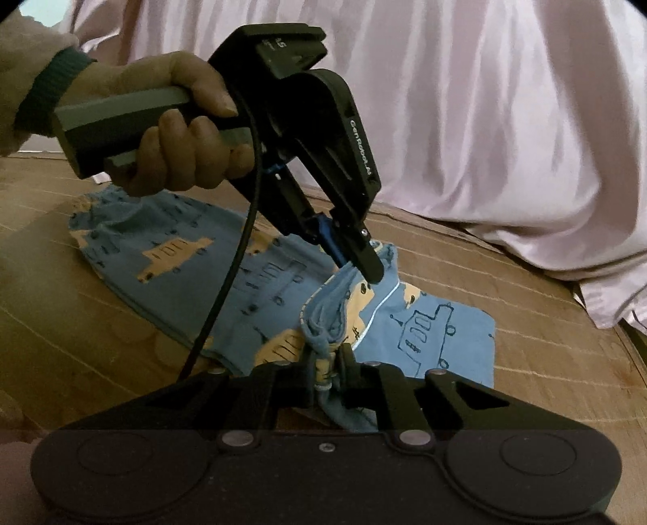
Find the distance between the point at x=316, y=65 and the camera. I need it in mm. 402
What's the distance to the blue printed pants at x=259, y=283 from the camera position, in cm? 27
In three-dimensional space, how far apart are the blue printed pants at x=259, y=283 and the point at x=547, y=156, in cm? 47
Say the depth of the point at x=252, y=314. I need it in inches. 9
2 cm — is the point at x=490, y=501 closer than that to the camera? No.
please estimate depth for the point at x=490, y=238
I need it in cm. 49
